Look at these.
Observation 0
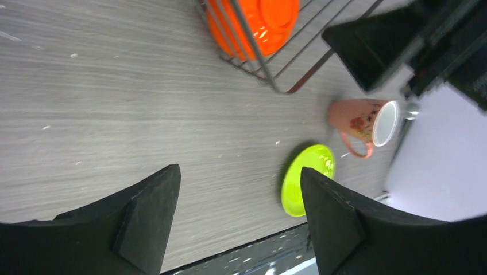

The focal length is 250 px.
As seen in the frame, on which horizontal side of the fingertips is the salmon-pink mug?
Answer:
Right.
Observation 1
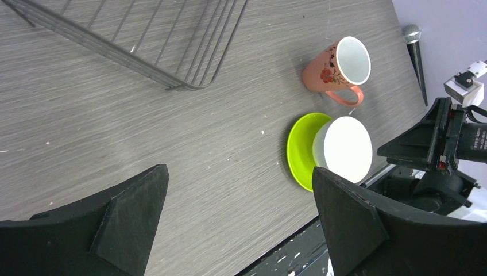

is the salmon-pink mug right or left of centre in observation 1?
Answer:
Right.
